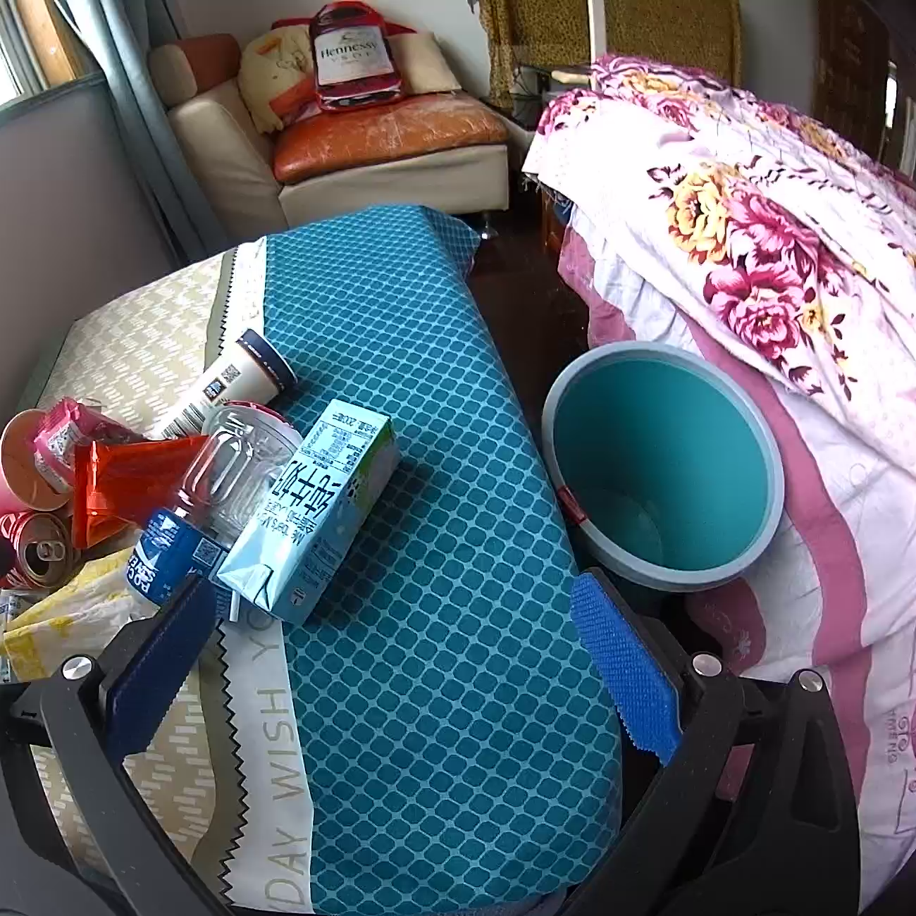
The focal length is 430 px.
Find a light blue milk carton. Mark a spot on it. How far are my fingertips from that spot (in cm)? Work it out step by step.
Where the fingertips would meet: at (397, 573), depth ≈ 12.9 cm
Light blue milk carton: at (316, 514), depth ≈ 21.2 cm
Ahead = object depth - fingertip depth = 21.2 - 12.9 = 8.3 cm
Right of the fingertips ≈ -4.0 cm
Down from the fingertips ≈ -0.7 cm
Total distance = √(ahead² + right² + down²) = √(8.3² + (-4.0)² + (-0.7)²) = 9.2 cm
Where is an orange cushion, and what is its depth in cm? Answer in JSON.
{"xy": [387, 134], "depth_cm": 92.4}
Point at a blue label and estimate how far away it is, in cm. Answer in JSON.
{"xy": [170, 554], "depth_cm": 19.9}
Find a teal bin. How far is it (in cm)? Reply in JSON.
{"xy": [669, 485], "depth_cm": 45.0}
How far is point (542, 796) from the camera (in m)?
0.157
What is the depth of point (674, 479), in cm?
43.7
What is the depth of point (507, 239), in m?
1.252
